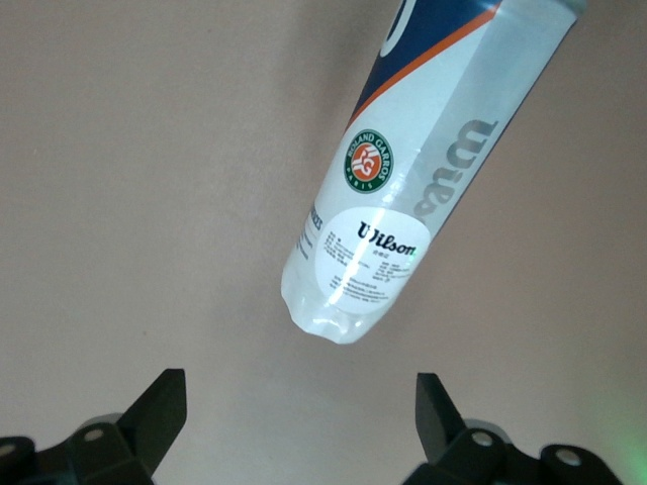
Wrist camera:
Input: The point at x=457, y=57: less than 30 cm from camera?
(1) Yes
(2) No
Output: 1
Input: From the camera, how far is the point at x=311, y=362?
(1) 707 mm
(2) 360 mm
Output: 2
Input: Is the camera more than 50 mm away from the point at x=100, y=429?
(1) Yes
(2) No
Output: 1
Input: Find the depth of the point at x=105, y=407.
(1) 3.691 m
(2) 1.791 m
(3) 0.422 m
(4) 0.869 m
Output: 3
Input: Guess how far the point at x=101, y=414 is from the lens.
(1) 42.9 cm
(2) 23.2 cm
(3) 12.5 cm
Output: 1
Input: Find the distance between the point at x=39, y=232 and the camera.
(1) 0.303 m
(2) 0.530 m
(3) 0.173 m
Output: 1
